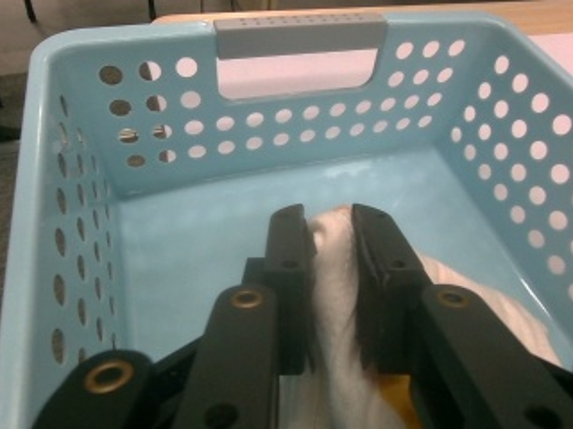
I want to know how far the point at (190, 261) is from the camera. about 18.5 centimeters
How far off is the basket located at (45, 134) from whoever took this picture? about 11.7 centimeters
At what distance from the camera does the white cloth located at (332, 295) appear? about 8.8 centimeters
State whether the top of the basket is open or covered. Open
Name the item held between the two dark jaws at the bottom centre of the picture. A white cloth
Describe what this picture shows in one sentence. A black gripper holds a white cloth inside a light blue plastic basket with round holes in its sides.
